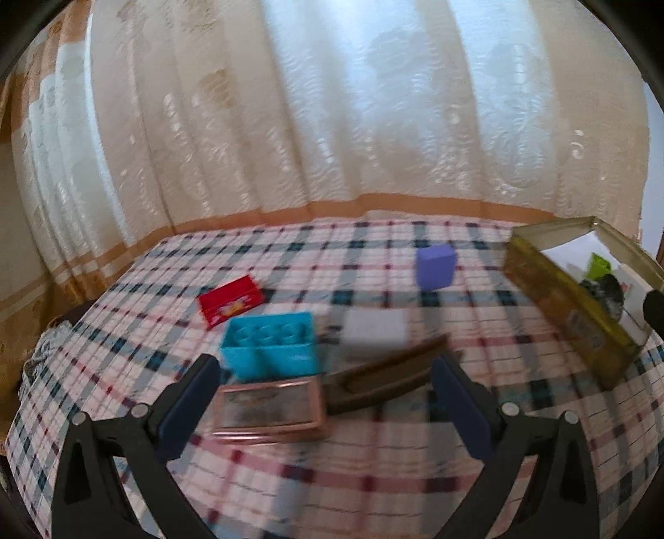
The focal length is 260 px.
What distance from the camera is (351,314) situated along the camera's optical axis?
196 mm

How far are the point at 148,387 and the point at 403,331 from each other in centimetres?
22.5

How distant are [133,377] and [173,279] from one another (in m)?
0.18

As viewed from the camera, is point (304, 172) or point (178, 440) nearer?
point (178, 440)

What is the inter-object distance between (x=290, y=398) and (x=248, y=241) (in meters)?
0.30

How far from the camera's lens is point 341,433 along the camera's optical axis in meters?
0.14

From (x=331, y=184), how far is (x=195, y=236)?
287 millimetres

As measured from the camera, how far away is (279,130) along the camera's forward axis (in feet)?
1.04

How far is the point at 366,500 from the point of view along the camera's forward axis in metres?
0.10

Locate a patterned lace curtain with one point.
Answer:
(332, 125)

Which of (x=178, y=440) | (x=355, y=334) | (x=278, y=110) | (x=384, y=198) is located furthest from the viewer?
(x=384, y=198)

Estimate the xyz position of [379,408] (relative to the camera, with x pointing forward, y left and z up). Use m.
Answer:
(0.149, -0.036, -0.081)

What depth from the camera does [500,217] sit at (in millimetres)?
337

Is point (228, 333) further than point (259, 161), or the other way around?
point (259, 161)

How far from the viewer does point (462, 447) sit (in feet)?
0.37

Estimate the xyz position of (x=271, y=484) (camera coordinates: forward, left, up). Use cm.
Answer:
(11.3, 3.2, -11.8)

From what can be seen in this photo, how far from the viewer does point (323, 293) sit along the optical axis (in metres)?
0.26

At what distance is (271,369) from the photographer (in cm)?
16.2
